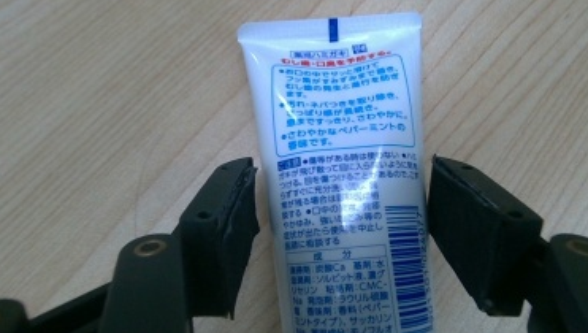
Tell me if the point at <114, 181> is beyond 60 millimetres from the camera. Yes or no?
yes
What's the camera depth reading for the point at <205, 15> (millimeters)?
127 millimetres
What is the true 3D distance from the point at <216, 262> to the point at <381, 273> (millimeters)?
41 millimetres
